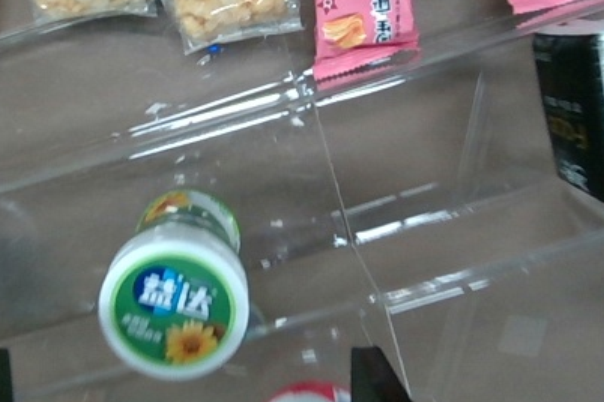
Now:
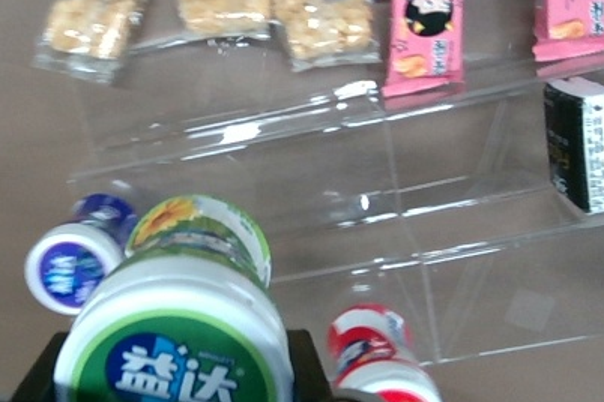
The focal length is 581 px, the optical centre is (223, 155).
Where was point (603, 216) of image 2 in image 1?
out of view
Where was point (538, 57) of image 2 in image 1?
[517, 9]
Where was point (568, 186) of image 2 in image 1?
[587, 175]
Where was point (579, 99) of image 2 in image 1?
[591, 37]
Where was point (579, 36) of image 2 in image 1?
out of view
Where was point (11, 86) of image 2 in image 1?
out of view
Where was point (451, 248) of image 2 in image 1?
[426, 283]
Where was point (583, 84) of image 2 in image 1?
[591, 23]
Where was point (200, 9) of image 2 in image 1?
out of view
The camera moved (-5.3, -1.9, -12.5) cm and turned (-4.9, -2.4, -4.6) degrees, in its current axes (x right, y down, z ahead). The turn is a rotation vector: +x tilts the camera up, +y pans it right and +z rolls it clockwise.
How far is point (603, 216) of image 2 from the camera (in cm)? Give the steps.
Same point in image 1: out of view, so can't triangulate
Depth by eye ≈ 35.0 cm
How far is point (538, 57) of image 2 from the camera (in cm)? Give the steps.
Same point in image 1: (517, 9)
Lens distortion: small
Corrected for the turn = (517, 9) rotated by (4.9, 2.4, 4.6) degrees = (569, -23)
Disparity in y = -23 - 57 = -80 px
Pixels from centre = -23 - 155 = -178 px
Depth = (focal length * move down - pixels from centre * move ahead) / disparity = (581 * (-1.9) - (-178) * (-12.5)) / (-80) = (-1103.9 - 2225) / (-80) = -3328.9 / (-80) = 41.6 cm
